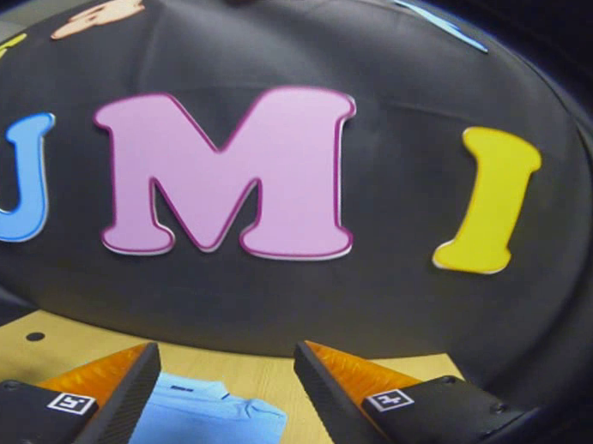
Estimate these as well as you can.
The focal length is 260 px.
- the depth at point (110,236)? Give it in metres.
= 0.323
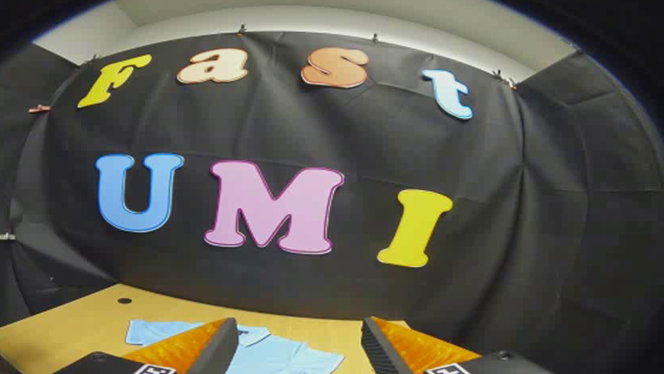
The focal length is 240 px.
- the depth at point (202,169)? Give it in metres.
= 0.604
